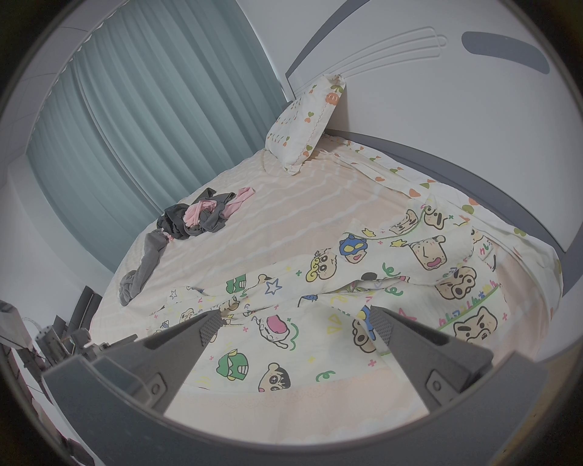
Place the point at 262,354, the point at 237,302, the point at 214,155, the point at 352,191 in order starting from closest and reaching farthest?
the point at 262,354 < the point at 237,302 < the point at 352,191 < the point at 214,155

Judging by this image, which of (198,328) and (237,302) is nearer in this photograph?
(198,328)

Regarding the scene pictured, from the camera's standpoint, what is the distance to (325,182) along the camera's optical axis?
410 millimetres

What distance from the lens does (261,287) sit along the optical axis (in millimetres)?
227

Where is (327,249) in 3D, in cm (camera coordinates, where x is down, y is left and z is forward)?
(2.4, -5.5, 23.4)

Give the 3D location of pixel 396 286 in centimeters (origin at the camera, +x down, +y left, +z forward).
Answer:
(5.7, -11.3, 14.5)

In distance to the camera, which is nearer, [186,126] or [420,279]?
[420,279]

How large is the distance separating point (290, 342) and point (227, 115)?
160.0 centimetres

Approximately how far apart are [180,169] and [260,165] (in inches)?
42.44

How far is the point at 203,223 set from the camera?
19.03 inches

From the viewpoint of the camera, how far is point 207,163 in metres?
1.307

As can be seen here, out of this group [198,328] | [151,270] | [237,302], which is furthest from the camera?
[151,270]

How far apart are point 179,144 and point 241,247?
1451 millimetres

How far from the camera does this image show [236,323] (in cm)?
19.5

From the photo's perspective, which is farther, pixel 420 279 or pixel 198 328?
pixel 420 279

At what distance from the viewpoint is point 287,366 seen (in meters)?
0.144

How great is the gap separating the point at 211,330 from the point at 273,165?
719 millimetres

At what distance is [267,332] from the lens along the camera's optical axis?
0.559ft

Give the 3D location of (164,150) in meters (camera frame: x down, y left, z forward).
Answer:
(-0.768, 1.170, 1.093)

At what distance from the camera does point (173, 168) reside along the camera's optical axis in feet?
4.008

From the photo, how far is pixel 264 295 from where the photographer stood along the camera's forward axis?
0.207 m

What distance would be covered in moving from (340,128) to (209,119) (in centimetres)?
116.1

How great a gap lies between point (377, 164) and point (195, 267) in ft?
1.898
